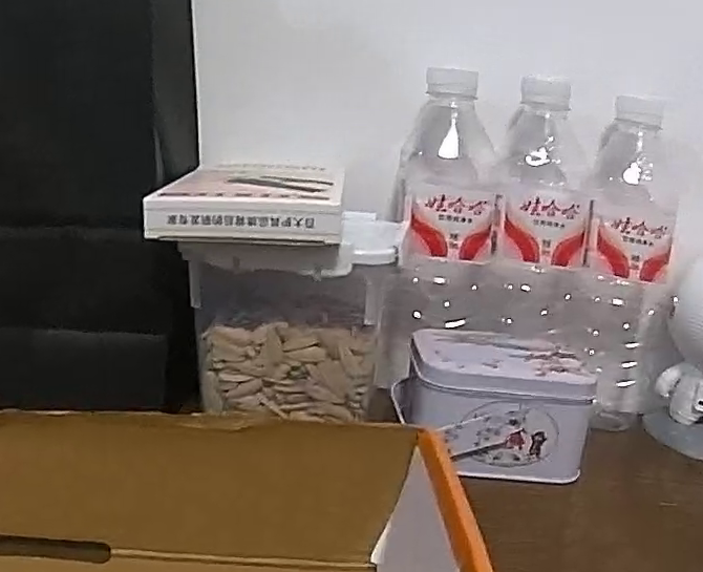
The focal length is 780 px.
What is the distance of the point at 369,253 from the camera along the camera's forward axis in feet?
1.317

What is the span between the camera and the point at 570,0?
504mm

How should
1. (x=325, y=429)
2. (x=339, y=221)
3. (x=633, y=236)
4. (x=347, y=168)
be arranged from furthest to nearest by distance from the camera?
(x=347, y=168) → (x=633, y=236) → (x=339, y=221) → (x=325, y=429)

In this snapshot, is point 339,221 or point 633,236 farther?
point 633,236

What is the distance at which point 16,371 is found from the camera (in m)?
0.437

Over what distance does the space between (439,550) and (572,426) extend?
201 mm

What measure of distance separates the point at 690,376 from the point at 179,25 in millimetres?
401

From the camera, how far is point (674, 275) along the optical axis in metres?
0.524

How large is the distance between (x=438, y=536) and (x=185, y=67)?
1.080 feet

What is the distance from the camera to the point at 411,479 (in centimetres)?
30.7

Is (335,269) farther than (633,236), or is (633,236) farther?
(633,236)

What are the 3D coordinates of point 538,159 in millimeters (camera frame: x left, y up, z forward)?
(-124, 87, 501)

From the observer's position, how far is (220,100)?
1.718 feet

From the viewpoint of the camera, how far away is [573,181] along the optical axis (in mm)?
505

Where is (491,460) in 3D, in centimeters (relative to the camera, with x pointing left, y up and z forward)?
(-8.0, -9.4, 42.9)

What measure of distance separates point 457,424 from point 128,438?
0.190 metres

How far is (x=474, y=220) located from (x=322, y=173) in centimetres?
9.8

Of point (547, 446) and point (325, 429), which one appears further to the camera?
point (547, 446)

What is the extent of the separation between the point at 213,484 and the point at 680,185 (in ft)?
1.325

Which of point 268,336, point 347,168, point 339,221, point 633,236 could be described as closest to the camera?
point 339,221

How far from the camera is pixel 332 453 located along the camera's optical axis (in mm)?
311

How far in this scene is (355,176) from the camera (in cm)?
53.5

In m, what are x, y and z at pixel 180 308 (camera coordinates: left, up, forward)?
(0.097, -0.012, 0.442)
